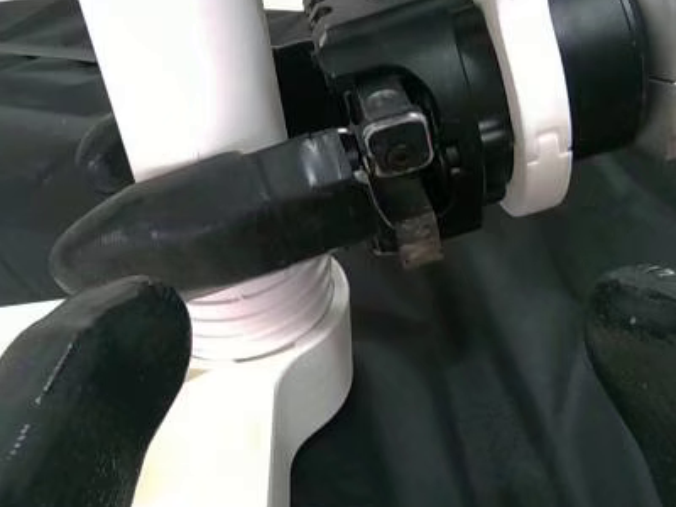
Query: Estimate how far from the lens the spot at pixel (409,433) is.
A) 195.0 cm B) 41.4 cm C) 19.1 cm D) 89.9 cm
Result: C
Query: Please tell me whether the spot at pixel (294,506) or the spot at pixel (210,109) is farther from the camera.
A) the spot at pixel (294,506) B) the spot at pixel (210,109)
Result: A
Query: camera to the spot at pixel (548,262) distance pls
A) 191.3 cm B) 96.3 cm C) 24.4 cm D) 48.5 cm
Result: C
